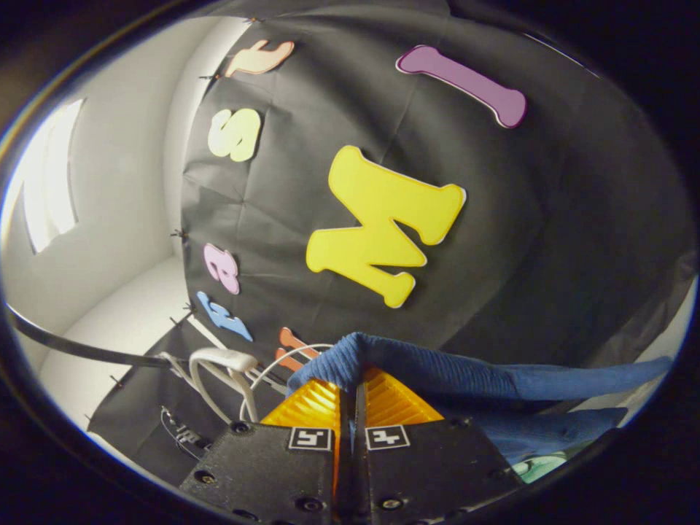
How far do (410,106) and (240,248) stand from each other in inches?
27.55

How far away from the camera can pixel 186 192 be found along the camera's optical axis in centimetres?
78.7

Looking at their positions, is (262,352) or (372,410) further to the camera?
(262,352)

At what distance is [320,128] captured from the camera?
45.8 cm

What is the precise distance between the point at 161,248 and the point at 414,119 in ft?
8.29

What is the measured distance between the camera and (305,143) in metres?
0.49

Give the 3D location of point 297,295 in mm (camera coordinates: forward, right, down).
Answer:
(687, -160, 114)

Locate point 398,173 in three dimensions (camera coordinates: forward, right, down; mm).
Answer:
(425, 96, -200)

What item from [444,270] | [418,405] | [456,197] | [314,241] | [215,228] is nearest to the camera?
[418,405]

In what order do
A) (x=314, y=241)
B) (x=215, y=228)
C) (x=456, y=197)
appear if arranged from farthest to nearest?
(x=215, y=228)
(x=314, y=241)
(x=456, y=197)

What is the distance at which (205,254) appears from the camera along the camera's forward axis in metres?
0.86

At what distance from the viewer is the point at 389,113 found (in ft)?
1.24

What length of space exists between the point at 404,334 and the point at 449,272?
0.23 metres

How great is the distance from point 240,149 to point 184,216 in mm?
523

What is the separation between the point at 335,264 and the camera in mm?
579

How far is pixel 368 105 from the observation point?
38.5 centimetres

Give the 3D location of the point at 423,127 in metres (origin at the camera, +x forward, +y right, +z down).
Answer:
(0.367, 0.142, -0.300)

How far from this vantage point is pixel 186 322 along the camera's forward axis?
1.07 m

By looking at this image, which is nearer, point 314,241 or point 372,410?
point 372,410

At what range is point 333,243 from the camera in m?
0.56

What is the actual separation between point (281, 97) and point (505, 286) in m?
0.77

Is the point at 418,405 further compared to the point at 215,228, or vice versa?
the point at 215,228

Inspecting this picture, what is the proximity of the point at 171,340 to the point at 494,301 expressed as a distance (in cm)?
150.7
